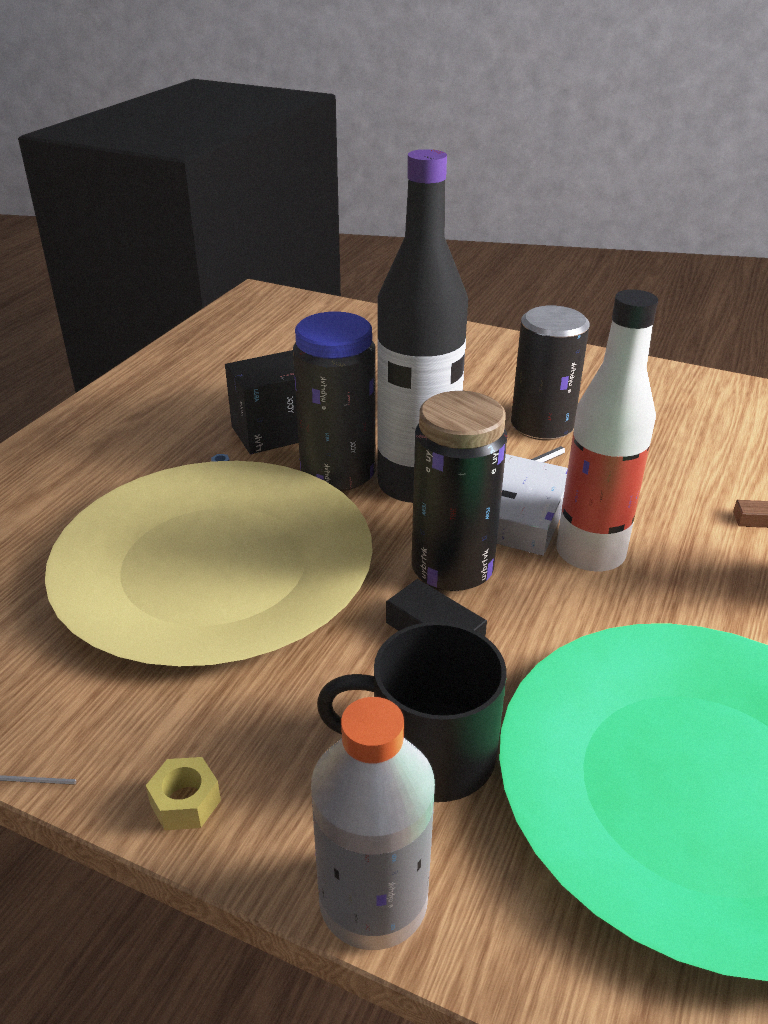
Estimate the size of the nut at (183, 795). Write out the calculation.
Real span ≈ 4.3 cm
Edge pixels: (180, 758), (187, 828)
Span in the image = √((187 - 180)² + (828 - 758)²) = 70 px
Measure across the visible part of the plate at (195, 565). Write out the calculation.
Real span ≈ 26.3 cm
Edge pixels: (47, 590), (370, 536)
Span in the image = √((370 - 47)² + (590 - 536)²) = 327 px
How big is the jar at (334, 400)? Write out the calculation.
Real span ≈ 15.8 cm
Edge pixels: (334, 312), (334, 486)
Span in the image = 486 - 312 = 174 px
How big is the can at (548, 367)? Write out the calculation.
Real span ≈ 13.3 cm
Edge pixels: (538, 439), (557, 306)
Span in the image = √((557 - 538)² + (439 - 306)²) = 134 px
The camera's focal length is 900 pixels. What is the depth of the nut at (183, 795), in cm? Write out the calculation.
Distance = focal length × real span / span in the image = 900 × 4.3 / 70 = 55.3 cm
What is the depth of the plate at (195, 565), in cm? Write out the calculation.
Distance = focal length × real span / span in the image = 900 × 26.3 / 327 = 72.4 cm
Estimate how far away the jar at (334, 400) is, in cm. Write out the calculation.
Distance = focal length × real span / span in the image = 900 × 15.8 / 174 = 81.7 cm
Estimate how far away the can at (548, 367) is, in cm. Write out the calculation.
Distance = focal length × real span / span in the image = 900 × 13.3 / 134 = 89.3 cm
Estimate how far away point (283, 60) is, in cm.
341.5
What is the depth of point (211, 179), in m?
1.44
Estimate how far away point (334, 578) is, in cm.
73.1
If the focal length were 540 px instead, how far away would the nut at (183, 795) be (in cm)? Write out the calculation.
Distance = focal length × real span / span in the image = 540 × 4.3 / 70 = 33.2 cm
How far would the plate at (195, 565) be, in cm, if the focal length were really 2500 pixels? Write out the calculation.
Distance = focal length × real span / span in the image = 2500 × 26.3 / 327 = 201.1 cm
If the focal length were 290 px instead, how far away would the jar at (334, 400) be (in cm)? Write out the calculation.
Distance = focal length × real span / span in the image = 290 × 15.8 / 174 = 26.3 cm
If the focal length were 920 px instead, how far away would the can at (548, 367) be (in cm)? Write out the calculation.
Distance = focal length × real span / span in the image = 920 × 13.3 / 134 = 91.3 cm
